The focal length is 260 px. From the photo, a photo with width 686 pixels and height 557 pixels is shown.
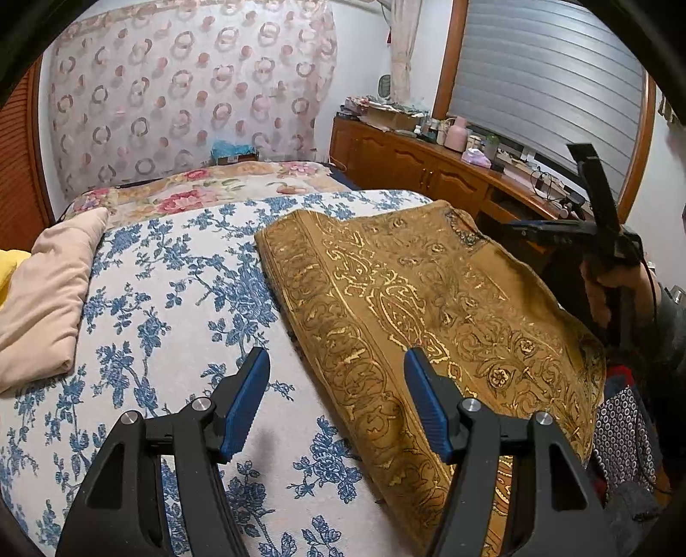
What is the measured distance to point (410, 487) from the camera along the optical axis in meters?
0.096

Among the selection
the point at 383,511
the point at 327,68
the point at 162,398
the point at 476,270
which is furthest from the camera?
the point at 327,68

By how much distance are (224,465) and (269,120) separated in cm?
207.6

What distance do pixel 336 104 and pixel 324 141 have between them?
347 millimetres

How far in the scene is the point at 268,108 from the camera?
156.7 centimetres

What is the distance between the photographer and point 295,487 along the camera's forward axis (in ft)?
0.371

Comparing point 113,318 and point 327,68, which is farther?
point 327,68

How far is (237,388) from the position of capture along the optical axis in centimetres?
8.4

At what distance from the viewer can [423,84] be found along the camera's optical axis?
1.487 meters

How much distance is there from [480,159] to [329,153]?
132.4 cm

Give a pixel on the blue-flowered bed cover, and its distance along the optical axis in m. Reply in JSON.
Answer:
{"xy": [180, 274], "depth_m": 0.217}

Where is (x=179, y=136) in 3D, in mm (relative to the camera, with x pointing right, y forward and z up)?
(-1078, 1376, 1057)

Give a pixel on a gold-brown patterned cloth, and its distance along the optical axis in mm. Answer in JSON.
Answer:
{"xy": [429, 309], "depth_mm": 189}

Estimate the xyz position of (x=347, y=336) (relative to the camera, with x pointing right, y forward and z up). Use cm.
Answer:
(0.6, 15.3, -2.7)

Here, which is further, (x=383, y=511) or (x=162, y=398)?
(x=162, y=398)

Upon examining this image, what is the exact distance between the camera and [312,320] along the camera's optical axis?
6.72 inches

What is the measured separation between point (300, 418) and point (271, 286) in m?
0.118

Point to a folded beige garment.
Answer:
(47, 300)

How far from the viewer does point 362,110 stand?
1609mm

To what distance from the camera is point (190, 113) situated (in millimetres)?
1312
